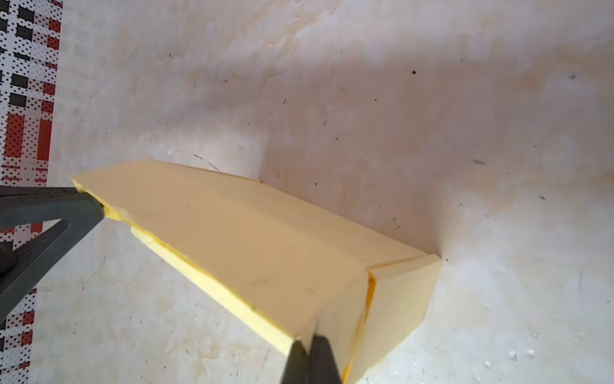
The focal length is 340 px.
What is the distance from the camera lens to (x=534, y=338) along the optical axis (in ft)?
0.568

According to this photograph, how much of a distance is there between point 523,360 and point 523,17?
170 mm

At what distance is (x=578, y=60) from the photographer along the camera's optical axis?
16.5cm

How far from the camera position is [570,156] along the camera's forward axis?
6.55 inches

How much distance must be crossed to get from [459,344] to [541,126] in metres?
0.119

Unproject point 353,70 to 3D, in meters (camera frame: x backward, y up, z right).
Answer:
(-0.235, 0.081, 0.033)

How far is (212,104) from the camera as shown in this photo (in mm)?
319

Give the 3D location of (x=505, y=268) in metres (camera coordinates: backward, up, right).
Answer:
(-0.181, -0.037, 0.105)

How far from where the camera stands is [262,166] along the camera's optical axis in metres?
0.278

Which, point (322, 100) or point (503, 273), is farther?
point (322, 100)

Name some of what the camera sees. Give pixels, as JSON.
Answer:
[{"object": "box", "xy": [260, 257]}]

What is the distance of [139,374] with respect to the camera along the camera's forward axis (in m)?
0.361

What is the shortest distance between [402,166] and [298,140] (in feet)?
0.277

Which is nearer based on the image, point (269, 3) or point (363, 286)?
point (363, 286)

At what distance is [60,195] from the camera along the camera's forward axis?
169 millimetres

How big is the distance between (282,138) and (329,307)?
183 millimetres

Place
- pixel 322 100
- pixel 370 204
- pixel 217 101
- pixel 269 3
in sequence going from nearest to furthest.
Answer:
pixel 370 204
pixel 322 100
pixel 269 3
pixel 217 101

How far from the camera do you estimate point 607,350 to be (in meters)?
0.158
